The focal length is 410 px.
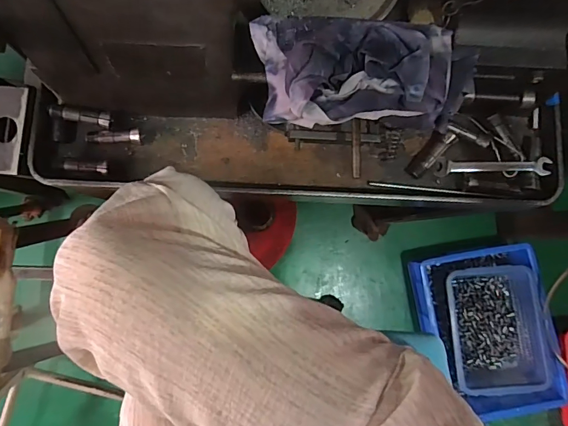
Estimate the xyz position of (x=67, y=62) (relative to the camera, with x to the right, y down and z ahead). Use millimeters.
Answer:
(-223, -154, 394)

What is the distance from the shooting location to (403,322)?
123.1 centimetres

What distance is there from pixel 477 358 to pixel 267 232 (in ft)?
2.370

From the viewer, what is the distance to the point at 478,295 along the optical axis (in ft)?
3.901

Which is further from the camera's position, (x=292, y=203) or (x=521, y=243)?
(x=521, y=243)

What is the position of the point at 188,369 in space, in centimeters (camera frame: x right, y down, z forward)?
(-7.1, 11.3, 30.8)

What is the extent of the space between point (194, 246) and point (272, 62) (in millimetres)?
171

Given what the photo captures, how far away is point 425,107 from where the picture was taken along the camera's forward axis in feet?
1.116

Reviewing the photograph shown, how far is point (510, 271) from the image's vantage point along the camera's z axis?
1.190 meters

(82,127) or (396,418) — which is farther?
(82,127)

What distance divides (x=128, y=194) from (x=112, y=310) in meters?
0.131

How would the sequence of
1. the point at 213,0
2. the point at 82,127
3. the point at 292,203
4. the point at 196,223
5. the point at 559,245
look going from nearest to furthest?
the point at 213,0
the point at 196,223
the point at 82,127
the point at 292,203
the point at 559,245

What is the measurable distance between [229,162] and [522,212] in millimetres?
953

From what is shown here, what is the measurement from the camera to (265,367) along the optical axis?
321 millimetres

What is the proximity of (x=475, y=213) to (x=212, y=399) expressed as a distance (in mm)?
1100

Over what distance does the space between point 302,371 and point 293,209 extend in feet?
1.753

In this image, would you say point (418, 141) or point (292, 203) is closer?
point (418, 141)

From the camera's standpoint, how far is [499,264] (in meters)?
1.209

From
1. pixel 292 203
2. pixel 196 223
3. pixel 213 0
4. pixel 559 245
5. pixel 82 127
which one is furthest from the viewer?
pixel 559 245

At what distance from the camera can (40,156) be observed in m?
0.498

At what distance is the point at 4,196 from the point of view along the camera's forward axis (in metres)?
1.147

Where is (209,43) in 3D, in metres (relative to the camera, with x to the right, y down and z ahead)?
(-0.071, -0.160, 0.370)

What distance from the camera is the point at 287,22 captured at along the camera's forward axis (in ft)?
1.093
